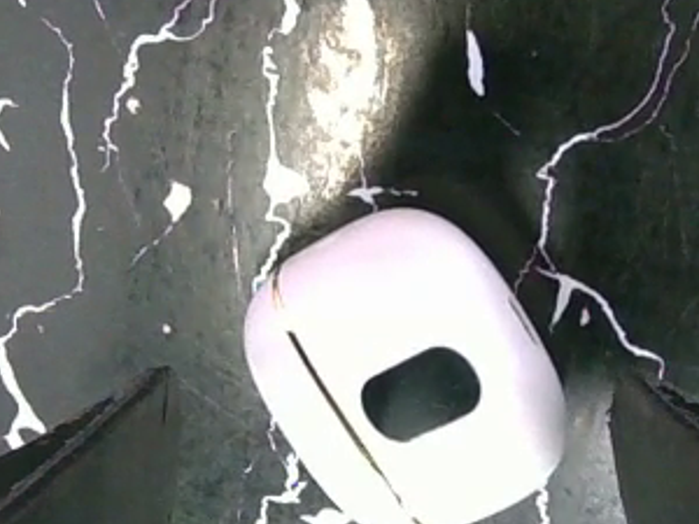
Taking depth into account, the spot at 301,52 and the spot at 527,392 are 2.6 inches apart.
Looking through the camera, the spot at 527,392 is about 5.2 inches away.
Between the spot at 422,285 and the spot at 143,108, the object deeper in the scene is the spot at 143,108.
